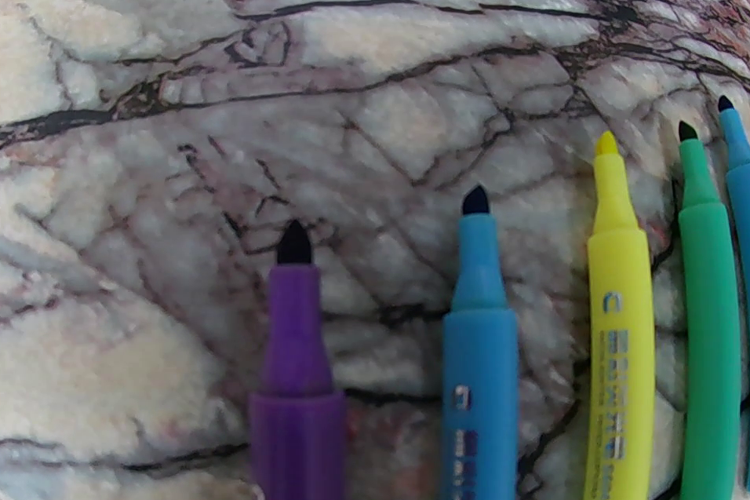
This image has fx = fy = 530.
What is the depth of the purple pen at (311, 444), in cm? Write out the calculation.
Real span ≈ 1.4 cm
Opposite edges: (250, 444), (345, 444)
Span in pixels = 345 - 250 = 95 px
Depth = focal length * real span / span in pixels = 530 * 1.4 / 95 = 7.8 cm
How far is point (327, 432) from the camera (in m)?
0.073
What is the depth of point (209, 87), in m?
0.117
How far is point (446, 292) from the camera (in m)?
0.107
